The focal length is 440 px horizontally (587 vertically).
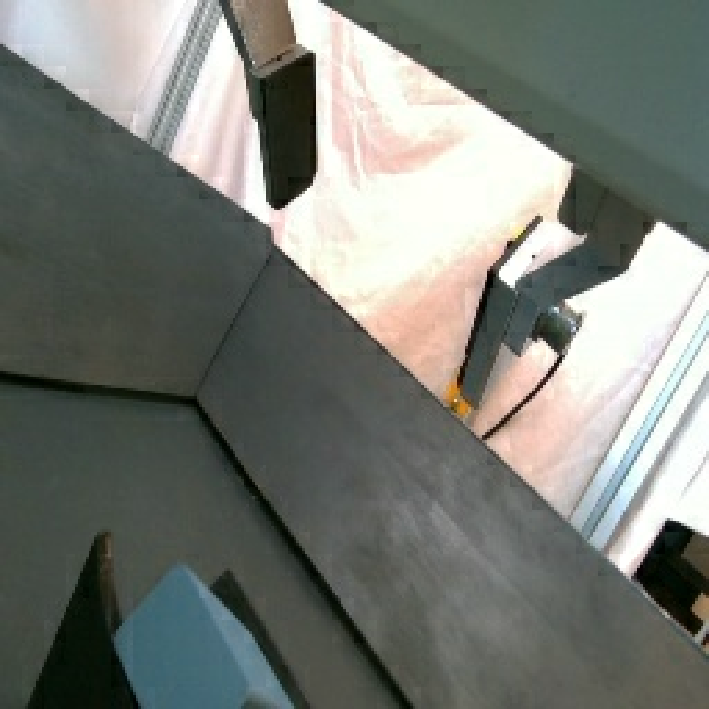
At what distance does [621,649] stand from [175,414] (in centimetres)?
44.3

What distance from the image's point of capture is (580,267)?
95 millimetres

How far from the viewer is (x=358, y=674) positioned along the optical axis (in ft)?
1.106

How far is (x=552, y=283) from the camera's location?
99 millimetres

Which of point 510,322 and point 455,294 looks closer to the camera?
point 510,322

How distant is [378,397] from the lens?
0.490 m

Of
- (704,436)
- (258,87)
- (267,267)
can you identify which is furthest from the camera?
(267,267)

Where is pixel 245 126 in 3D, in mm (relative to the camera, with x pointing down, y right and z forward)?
(-331, -193, 823)

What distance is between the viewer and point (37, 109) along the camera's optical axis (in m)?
0.371

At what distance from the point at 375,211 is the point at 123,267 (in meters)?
0.390

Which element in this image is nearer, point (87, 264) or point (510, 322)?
point (510, 322)

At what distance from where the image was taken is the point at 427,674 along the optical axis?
0.344 metres

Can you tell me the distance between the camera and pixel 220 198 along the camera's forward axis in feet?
1.806

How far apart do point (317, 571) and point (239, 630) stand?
0.649 ft

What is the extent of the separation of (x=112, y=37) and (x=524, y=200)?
835 millimetres

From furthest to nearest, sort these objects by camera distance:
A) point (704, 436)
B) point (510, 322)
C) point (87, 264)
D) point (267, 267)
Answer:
point (267, 267) > point (704, 436) > point (87, 264) > point (510, 322)

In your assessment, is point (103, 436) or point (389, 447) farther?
point (389, 447)

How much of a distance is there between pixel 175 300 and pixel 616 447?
0.489 metres

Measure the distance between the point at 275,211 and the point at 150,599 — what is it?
2.166ft

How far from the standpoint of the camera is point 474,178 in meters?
0.620

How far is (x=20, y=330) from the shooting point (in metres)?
0.342

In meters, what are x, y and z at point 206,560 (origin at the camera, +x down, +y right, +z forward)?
(0.116, -0.106, 0.328)

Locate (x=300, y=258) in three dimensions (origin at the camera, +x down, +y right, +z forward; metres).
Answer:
(-0.124, -0.076, 0.726)
